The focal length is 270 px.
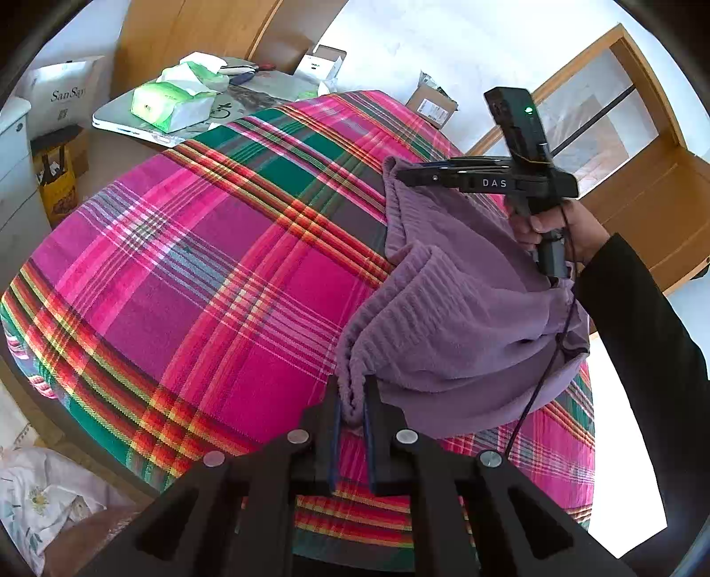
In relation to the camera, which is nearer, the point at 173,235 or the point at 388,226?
the point at 173,235

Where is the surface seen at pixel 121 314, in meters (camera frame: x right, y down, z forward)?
(-0.103, 0.001, 0.089)

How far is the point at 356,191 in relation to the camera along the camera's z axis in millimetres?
217

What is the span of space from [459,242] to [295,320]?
177mm

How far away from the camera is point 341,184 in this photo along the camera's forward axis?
0.690 ft

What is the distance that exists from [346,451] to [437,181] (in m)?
0.23

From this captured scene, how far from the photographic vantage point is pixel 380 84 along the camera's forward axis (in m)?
0.97

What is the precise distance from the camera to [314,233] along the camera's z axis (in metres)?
0.17

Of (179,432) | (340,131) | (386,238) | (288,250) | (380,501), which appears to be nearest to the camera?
(179,432)

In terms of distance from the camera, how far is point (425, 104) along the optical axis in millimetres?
913

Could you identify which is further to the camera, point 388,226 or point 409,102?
point 409,102

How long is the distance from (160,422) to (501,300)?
0.808 ft

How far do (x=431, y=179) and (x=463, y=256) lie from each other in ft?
0.26

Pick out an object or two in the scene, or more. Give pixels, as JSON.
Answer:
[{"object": "dark sleeve", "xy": [644, 337]}, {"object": "white paper bag", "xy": [62, 100]}, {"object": "purple knit garment", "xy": [466, 320]}]

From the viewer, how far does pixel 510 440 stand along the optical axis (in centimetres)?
18.3

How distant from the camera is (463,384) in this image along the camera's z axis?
0.17 m

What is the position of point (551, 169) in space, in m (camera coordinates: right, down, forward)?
(0.179, -0.128, 0.171)

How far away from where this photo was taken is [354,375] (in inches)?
4.83
